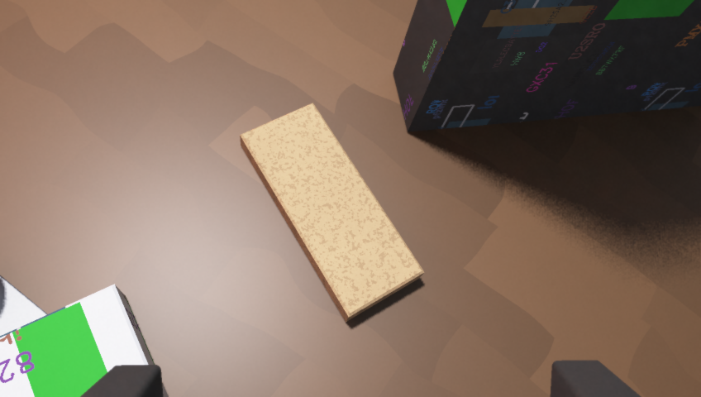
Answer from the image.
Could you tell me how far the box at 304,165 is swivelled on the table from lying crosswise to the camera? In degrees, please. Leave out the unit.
58
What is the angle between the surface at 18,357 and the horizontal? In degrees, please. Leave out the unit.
0
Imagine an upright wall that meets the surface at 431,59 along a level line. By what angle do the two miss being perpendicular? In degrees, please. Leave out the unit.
90
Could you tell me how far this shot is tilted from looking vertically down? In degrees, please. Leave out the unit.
25
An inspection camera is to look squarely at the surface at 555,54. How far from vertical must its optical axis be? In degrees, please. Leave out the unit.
90
